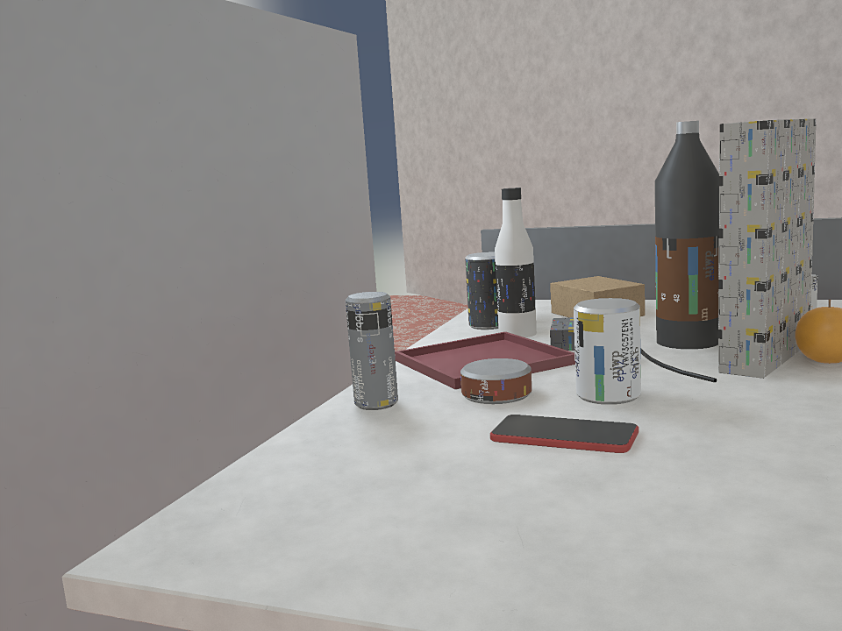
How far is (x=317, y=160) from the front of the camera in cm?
145.0

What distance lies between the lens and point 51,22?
880 mm

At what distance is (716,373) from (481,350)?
33.4 cm

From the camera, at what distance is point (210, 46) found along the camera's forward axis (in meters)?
1.15

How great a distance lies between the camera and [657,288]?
1.14m

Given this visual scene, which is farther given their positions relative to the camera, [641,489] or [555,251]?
[555,251]

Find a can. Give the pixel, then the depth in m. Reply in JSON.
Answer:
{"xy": [481, 291], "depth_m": 1.311}

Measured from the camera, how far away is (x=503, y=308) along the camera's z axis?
49.35 inches

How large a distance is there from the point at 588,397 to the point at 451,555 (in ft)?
1.22

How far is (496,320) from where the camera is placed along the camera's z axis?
4.335 ft

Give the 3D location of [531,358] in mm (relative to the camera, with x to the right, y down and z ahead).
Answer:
(154, 60, 1112)

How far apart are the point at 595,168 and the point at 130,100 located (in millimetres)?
3602

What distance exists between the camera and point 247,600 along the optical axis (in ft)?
1.79

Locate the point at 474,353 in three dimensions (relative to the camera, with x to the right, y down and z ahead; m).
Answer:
(0.078, 0.055, 1.163)

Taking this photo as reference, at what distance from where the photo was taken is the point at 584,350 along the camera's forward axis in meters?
0.90

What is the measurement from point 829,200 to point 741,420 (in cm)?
281.8

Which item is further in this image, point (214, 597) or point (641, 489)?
point (641, 489)

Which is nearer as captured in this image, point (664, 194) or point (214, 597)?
point (214, 597)
